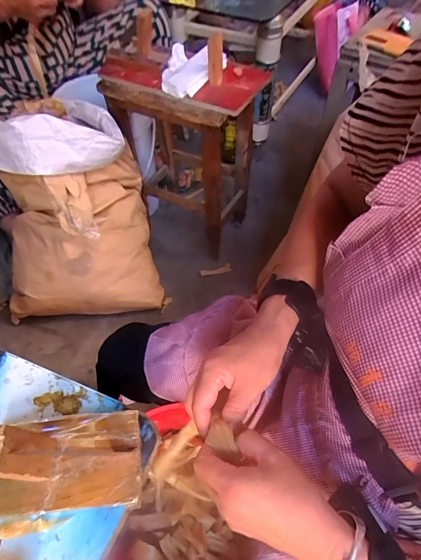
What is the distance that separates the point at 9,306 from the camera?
1.01 meters

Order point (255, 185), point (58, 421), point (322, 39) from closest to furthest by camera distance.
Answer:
point (58, 421) → point (255, 185) → point (322, 39)

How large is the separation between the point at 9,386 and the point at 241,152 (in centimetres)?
89.1

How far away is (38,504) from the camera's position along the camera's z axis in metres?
0.25

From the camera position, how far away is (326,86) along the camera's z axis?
1767 mm

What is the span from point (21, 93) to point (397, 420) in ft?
4.21

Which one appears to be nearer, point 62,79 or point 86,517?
point 86,517

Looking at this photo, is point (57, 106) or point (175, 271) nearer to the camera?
point (57, 106)

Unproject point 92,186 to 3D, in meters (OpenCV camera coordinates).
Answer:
(-0.300, -0.209, 0.901)

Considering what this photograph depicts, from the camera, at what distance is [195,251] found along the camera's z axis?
1.15 metres

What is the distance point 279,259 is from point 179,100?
0.43 metres

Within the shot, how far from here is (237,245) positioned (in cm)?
119.6

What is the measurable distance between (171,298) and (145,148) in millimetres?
458

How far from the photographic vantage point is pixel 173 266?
1119 millimetres

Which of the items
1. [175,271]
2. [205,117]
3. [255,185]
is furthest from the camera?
[255,185]

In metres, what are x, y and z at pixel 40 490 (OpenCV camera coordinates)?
(-0.160, 0.198, 0.258)

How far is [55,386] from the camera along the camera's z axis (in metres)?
0.35

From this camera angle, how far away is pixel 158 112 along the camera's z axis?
2.860 ft

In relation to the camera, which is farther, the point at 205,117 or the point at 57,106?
the point at 57,106

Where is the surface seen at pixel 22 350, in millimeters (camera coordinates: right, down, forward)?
(-551, 219, 909)

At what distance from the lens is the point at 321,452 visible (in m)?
0.29

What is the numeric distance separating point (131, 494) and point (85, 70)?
1.19m

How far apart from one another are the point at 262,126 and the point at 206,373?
50.48 inches
